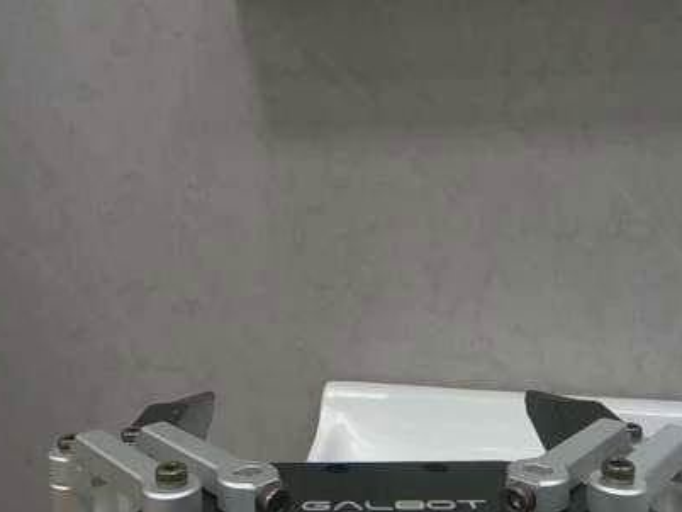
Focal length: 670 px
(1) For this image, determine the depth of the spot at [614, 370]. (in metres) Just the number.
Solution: 0.603
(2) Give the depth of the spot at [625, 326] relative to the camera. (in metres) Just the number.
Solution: 0.590
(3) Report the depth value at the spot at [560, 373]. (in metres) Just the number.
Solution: 0.614
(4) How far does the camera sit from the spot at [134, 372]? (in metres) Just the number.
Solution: 0.698
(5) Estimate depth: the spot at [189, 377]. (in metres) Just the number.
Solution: 0.687
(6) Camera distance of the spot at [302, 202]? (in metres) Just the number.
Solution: 0.613
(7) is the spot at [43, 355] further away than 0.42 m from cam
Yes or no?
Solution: yes
